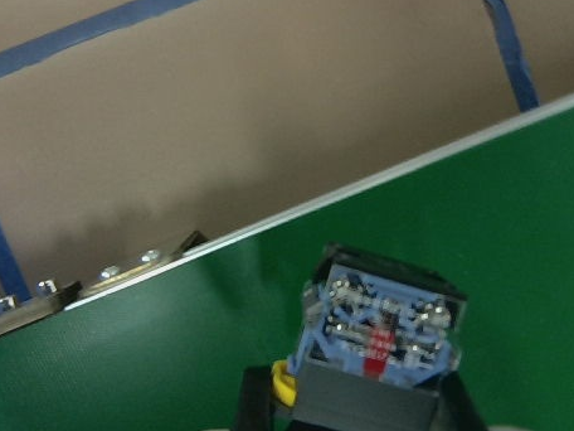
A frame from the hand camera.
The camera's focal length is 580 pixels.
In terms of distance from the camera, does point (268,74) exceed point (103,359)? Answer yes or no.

yes

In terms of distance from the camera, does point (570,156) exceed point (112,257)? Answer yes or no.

no

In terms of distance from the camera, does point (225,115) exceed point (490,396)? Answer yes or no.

yes

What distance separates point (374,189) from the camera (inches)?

about 8in

